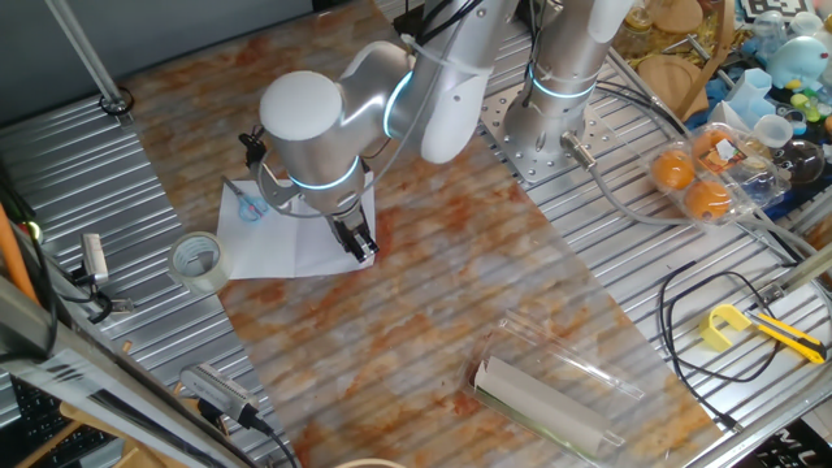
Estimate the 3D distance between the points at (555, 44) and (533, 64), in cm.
8.6
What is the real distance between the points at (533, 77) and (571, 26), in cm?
14.9
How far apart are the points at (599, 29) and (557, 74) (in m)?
0.123
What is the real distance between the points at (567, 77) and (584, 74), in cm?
2.9
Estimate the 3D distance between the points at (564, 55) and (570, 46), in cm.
2.1
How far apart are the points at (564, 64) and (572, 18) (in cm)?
8.9
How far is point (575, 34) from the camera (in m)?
0.962
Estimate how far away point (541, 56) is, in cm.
104.4
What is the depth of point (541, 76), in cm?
107.1
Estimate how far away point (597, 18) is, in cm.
91.0
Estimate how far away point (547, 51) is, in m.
1.022
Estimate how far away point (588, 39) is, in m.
0.961
